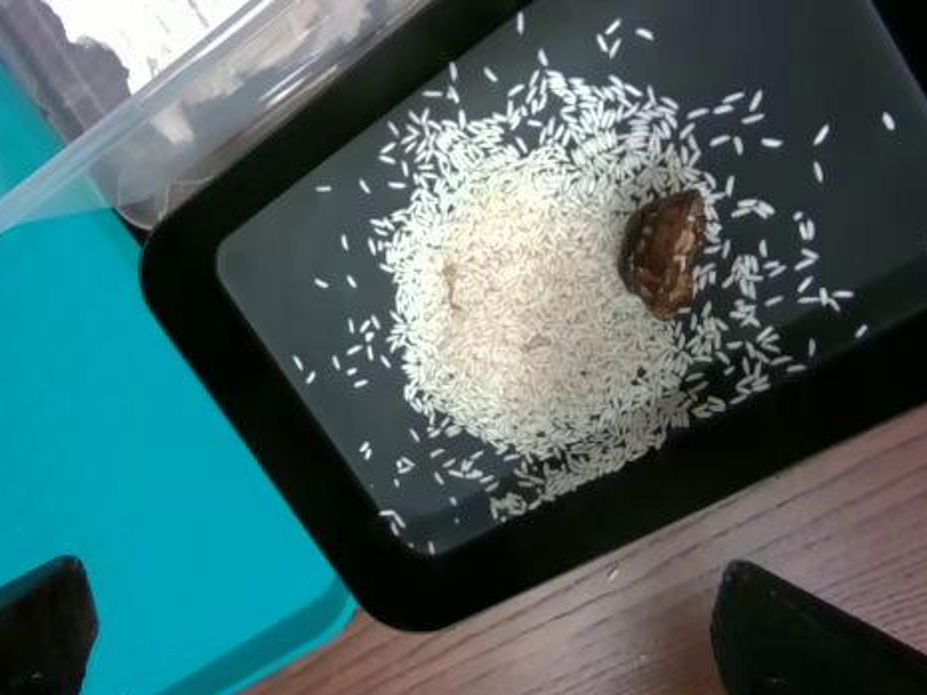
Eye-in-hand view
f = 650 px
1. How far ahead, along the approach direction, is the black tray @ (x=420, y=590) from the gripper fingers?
5 in
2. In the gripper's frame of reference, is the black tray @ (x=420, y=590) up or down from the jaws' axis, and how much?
5 in down
